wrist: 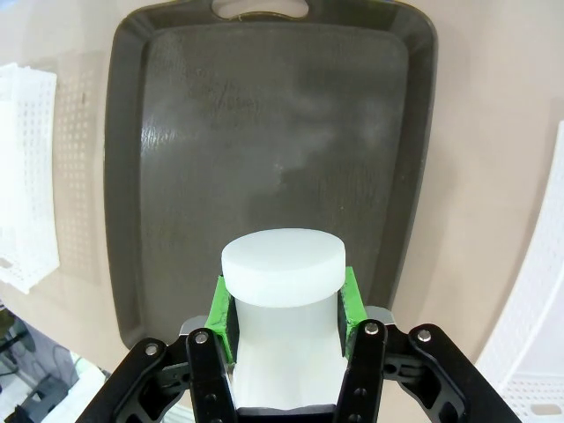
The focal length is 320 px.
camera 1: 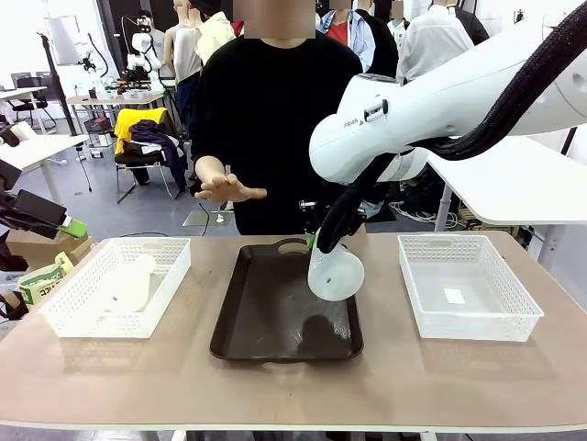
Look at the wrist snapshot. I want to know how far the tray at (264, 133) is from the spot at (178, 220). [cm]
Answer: 12.3
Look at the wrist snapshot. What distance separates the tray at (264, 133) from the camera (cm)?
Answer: 26.3
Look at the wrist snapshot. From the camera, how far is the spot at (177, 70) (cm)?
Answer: 26.6
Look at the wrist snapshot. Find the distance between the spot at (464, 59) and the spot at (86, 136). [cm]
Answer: 39.0
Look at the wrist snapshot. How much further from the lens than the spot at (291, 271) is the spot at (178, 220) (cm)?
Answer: 19.6
